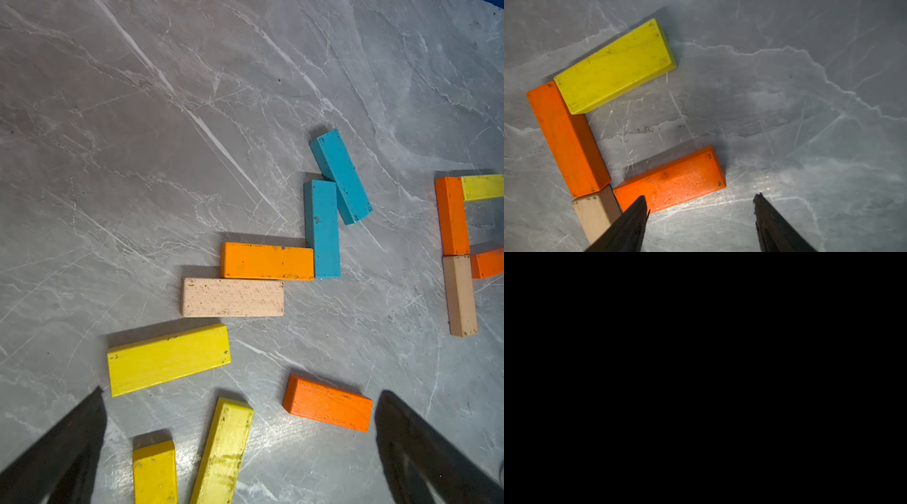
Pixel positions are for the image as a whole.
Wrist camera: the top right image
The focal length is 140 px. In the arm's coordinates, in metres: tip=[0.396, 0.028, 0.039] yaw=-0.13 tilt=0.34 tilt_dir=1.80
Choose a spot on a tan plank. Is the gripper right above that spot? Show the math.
Tan plank: at (595, 211)
Going straight down, the gripper lands at: (704, 191)
Error right in the picture ≈ -0.094 m
Error up in the picture ≈ -0.025 m
Picture right, in the arm's axes = (cos(yaw), sin(yaw)) = (cos(-0.13), sin(-0.13)) = (0.992, -0.130)
Picture up, in the arm's axes = (-sin(yaw), cos(yaw)) = (0.130, 0.992)
Move = error right * picture right + error up * picture up = -0.094 * (0.992, -0.130) + (-0.025) * (0.130, 0.992) = (-0.096, -0.013) m
Target = tip + move = (0.396, 0.028) + (-0.096, -0.013) = (0.300, 0.015) m
Length of the move = sqrt((-0.096)^2 + (-0.013)^2) = 0.097 m
Lined up (within 0.02 m)? 0.097 >= 0.02, so no
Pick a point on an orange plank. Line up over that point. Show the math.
Orange plank: at (673, 177)
Going straight down, the gripper lands at: (704, 191)
Error right in the picture ≈ -0.023 m
Error up in the picture ≈ 0.010 m
Picture right, in the arm's axes = (cos(yaw), sin(yaw)) = (cos(-0.13), sin(-0.13)) = (0.992, -0.130)
Picture up, in the arm's axes = (-sin(yaw), cos(yaw)) = (0.130, 0.992)
Move = error right * picture right + error up * picture up = -0.023 * (0.992, -0.130) + 0.010 * (0.130, 0.992) = (-0.022, 0.013) m
Target = tip + move = (0.396, 0.028) + (-0.022, 0.013) = (0.374, 0.041) m
Length of the move = sqrt((-0.022)^2 + 0.013^2) = 0.026 m
Lined up before moving (within 0.02 m)? 0.026 >= 0.02, so no
